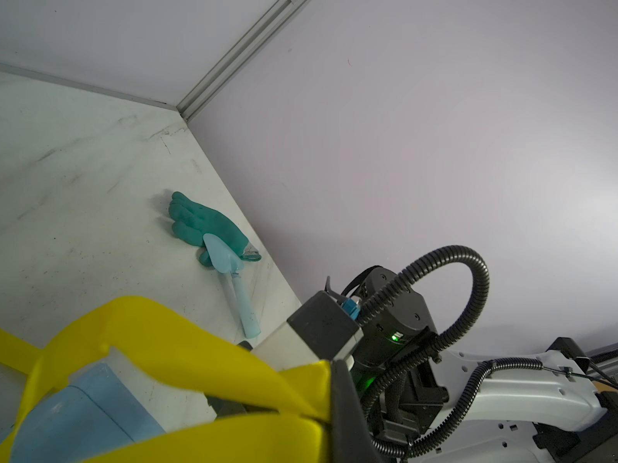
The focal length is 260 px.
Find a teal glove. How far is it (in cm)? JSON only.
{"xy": [199, 220], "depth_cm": 47.4}
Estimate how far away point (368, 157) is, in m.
0.619
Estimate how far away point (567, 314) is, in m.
0.623
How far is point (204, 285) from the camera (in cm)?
43.5
